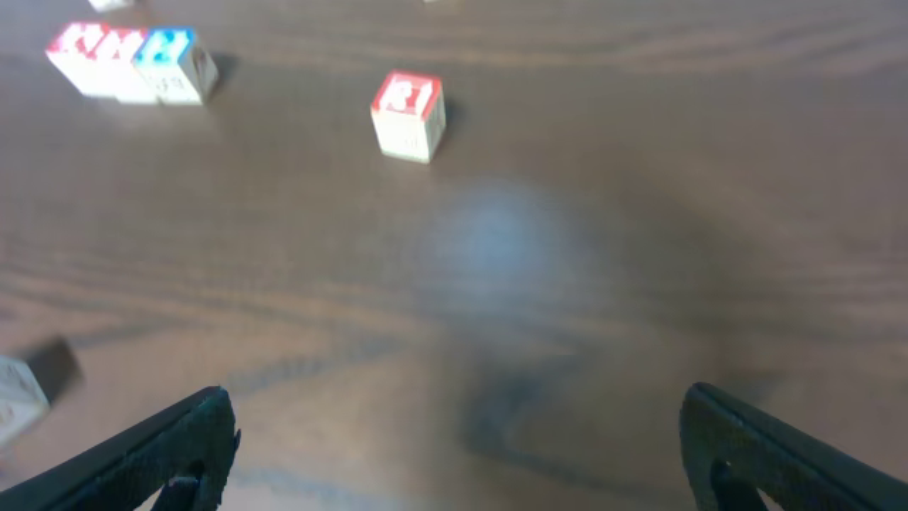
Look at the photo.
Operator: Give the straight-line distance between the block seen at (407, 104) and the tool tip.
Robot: About 177 millimeters.
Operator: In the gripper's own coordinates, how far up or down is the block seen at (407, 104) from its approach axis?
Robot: Up: 43 millimeters.
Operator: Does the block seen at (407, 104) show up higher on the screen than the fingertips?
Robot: Yes.
